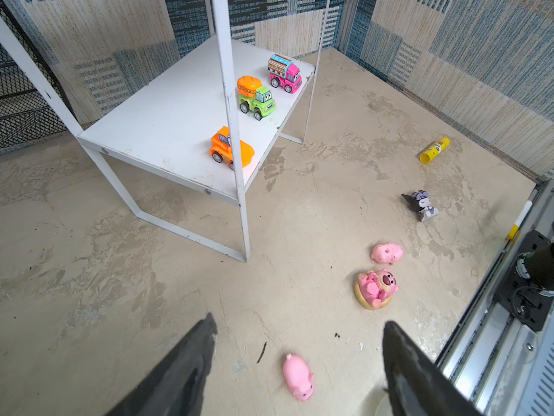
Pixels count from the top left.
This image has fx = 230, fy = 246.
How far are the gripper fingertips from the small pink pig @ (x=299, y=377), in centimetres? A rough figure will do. about 24cm
